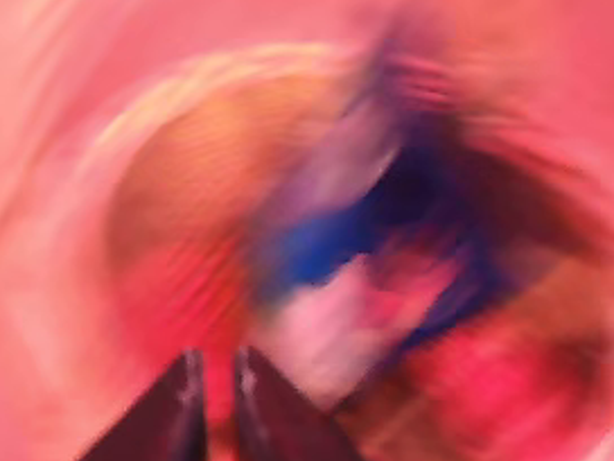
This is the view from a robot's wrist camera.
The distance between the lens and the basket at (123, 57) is 55.0 centimeters.
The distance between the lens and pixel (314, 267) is 34.7 centimeters.
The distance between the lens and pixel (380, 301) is 33.8 centimeters.
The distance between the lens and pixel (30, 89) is 55.3 centimeters.
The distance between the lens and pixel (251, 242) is 42.0 centimeters.
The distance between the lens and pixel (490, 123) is 33.4 centimeters.
